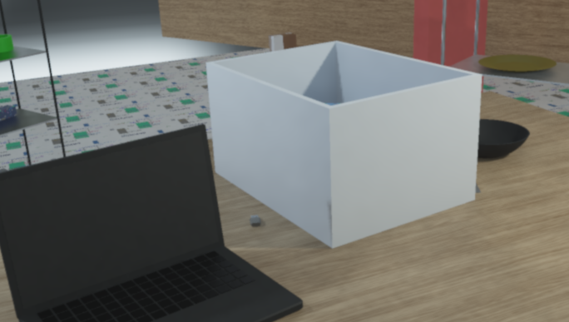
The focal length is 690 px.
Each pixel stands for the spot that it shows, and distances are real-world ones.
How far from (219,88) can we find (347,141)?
354mm

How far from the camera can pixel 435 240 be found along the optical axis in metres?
1.059

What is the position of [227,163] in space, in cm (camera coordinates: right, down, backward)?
(-10.8, 0.5, -131.1)

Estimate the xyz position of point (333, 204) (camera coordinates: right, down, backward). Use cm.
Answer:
(7.2, 6.4, -102.4)

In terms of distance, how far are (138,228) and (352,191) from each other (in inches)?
12.49

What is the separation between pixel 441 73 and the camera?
1.180m

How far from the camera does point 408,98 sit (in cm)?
104.5

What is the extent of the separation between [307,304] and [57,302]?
0.329 m

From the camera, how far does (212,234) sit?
3.394 feet

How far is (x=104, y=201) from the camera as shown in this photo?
93.2 centimetres

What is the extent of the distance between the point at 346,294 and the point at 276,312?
107mm

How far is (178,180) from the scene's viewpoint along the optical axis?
99.1 centimetres

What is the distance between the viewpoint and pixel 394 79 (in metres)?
1.289

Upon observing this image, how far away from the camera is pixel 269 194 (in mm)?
1187

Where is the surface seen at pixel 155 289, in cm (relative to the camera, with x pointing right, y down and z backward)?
(-17.4, 17.3, -93.5)

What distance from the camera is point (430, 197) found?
1131 mm
